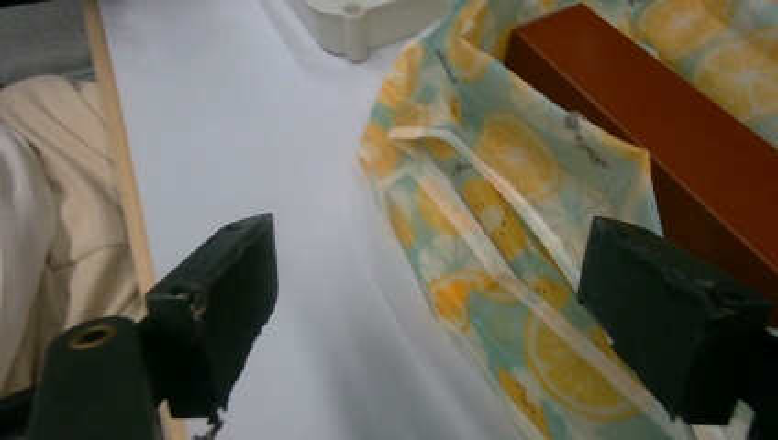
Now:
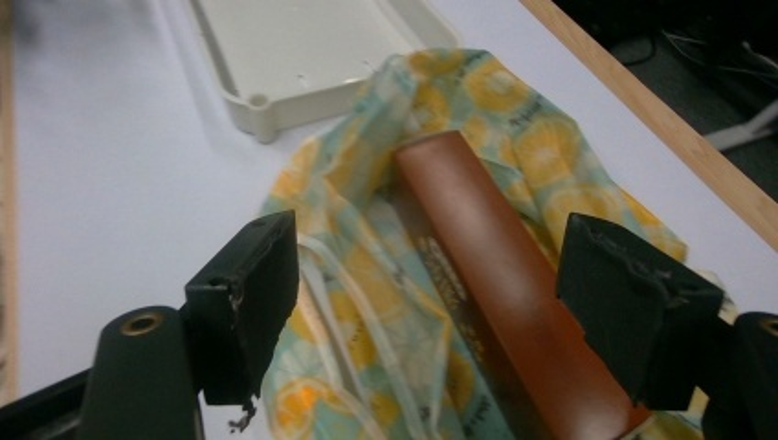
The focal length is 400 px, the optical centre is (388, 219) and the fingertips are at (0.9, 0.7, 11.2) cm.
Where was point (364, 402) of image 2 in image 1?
[529, 286]
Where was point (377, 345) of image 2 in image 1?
[531, 228]
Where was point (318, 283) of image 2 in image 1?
[443, 180]
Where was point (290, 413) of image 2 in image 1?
[445, 305]
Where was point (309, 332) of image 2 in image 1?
[448, 224]
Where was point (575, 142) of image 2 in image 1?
out of view
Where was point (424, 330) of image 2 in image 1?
[592, 197]
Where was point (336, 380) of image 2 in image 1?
[494, 265]
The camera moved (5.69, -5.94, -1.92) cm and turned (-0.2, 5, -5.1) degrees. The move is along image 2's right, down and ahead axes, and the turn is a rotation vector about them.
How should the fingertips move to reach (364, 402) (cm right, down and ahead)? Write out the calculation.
In image 1: (529, 286)
Lens distortion: small
Corrected for the turn = (529, 286) rotated by (0.2, -5, 5.1) degrees = (485, 293)
Disparity in x = 485 - 364 = 121 px
Pixels from centre = 485 - 388 = 97 px
Depth = (focal length * move right - pixels from centre * move ahead) / disparity = (400 * 5.69 - 97 * (-1.92)) / 121 = (2276 - (-186.24)) / 121 = 2462.24 / 121 = 20.3 cm
Right of the camera = (x - centre x) * depth / focal length = (364 - 388) * 20.3 / 400 = -1.2 cm
Down from the camera = (y - centre y) * depth / focal length = (402 - 219) * 20.3 / 400 = 9.3 cm
Offset = (right, down, depth) - fingertips = (-1.2, 9.3, 20.3) - (0.9, 0.7, 11.2) = (-2.1, 8.6, 9.1) cm
If I closed now, would that point be between the fingertips? no
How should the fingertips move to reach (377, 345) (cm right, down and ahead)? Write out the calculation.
In image 1: (531, 228)
Lens distortion: small
Corrected for the turn = (531, 228) rotated by (0.2, -5, 5.1) degrees = (492, 237)
Disparity in x = 492 - 377 = 115 px
Pixels from centre = 492 - 388 = 104 px
Depth = (focal length * move right - pixels from centre * move ahead) / disparity = (400 * 5.69 - 104 * (-1.92)) / 115 = (2276 - (-199.68)) / 115 = 2475.68 / 115 = 21.5 cm
Right of the camera = (x - centre x) * depth / focal length = (377 - 388) * 21.5 / 400 = -0.6 cm
Down from the camera = (y - centre y) * depth / focal length = (345 - 219) * 21.5 / 400 = 6.8 cm
Offset = (right, down, depth) - fingertips = (-0.6, 6.8, 21.5) - (0.9, 0.7, 11.2) = (-1.5, 6.1, 10.3) cm
If I closed now, would that point be between the fingertips? no
